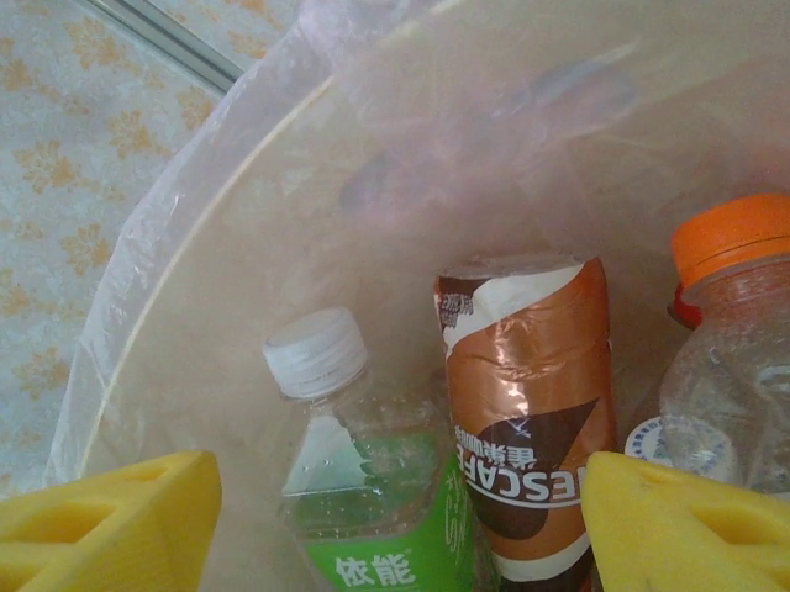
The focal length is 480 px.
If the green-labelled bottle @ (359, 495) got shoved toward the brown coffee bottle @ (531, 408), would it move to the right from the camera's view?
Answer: Yes.
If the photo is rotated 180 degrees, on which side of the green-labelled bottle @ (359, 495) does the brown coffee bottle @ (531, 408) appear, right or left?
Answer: Left.
